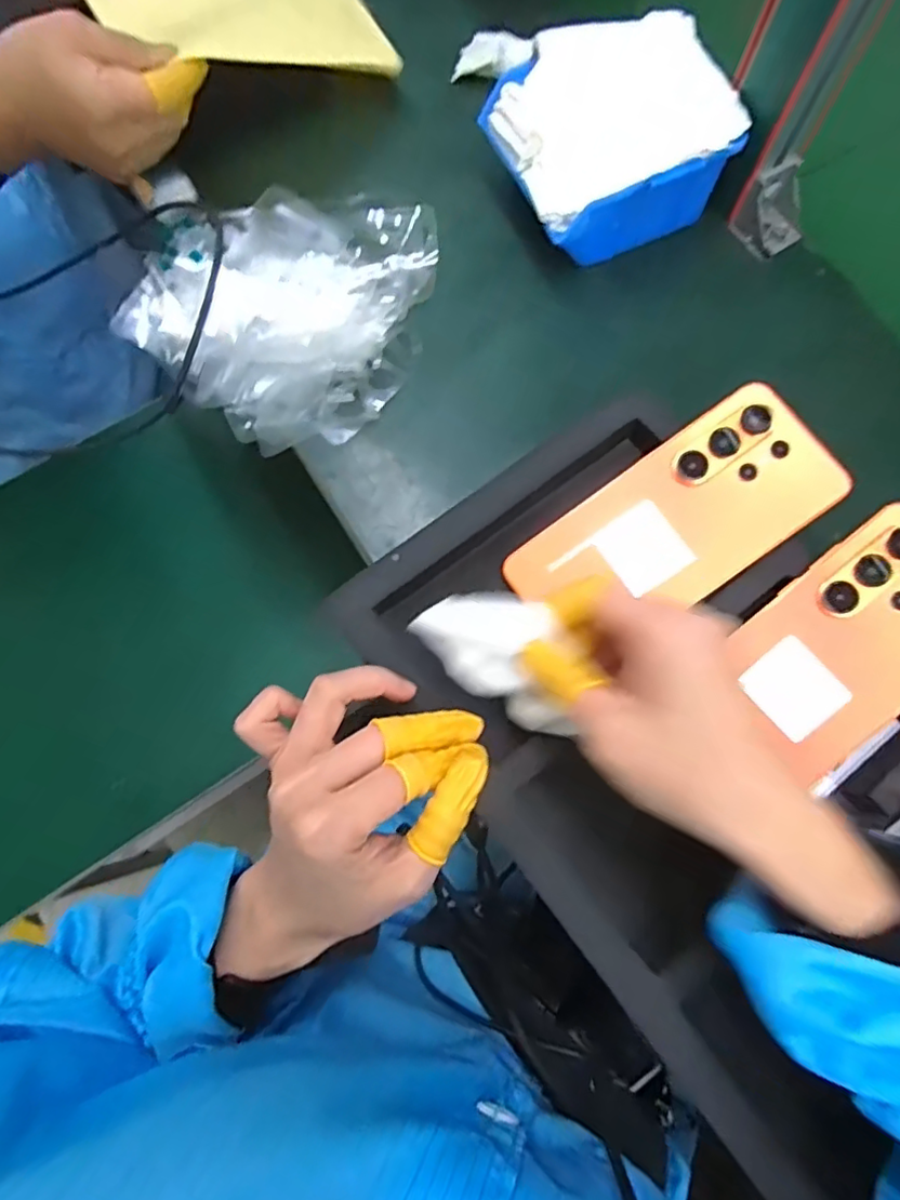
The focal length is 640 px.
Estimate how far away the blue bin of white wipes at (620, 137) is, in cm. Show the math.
Edges: (481, 31), (615, 257)
True size ≈ 17.9 cm
Size in the image = √((615 − 481)² + (257 − 31)²) = 263 px
Depth = focal length × true size ÷ size in the image = 640 × 17.9 ÷ 263 = 43.6 cm
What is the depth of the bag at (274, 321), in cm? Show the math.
Edges: (118, 306), (420, 304)
True size ≈ 20.6 cm
Size in the image = √((420 − 118)² + (306 − 304)²) = 302 px
Depth = focal length × true size ÷ size in the image = 640 × 20.6 ÷ 302 = 43.7 cm
